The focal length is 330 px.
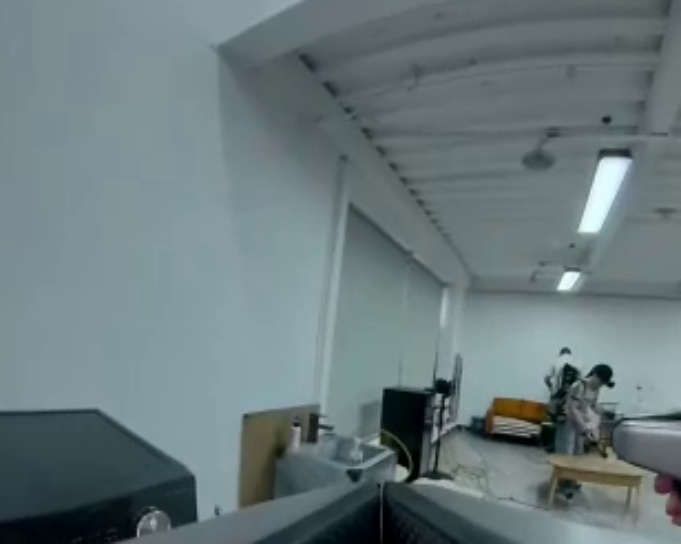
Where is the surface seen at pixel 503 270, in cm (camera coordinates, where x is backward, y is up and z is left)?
(-514.9, 6.3, -266.9)

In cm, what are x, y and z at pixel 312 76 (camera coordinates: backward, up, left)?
(-206.2, 126.7, 19.6)

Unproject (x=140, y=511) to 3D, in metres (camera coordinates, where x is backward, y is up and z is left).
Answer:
(-0.431, -0.379, 0.342)

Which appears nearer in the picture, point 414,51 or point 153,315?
point 153,315

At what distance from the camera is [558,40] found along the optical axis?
1.39m

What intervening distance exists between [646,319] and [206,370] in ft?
20.29

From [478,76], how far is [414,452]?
114.59 inches

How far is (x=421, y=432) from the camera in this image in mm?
2711

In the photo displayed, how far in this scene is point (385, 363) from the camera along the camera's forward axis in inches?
136.70

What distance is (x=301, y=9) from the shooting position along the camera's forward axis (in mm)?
1313

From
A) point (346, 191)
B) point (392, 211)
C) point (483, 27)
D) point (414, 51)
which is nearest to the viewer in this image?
point (483, 27)

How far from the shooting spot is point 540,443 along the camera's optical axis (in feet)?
14.40

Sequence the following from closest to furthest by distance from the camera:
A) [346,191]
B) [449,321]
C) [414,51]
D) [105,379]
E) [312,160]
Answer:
[105,379] < [414,51] < [312,160] < [346,191] < [449,321]

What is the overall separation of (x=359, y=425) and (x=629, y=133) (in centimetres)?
323.4

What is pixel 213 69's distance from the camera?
60.93 inches

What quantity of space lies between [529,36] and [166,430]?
256.7 centimetres

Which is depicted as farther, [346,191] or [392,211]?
[392,211]

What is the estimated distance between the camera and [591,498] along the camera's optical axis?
2444 millimetres

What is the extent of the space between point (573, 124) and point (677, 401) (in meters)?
4.92

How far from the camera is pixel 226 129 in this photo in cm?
163.9

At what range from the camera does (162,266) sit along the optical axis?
52.75 inches

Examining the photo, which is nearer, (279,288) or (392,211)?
(279,288)

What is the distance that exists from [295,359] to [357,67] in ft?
6.09
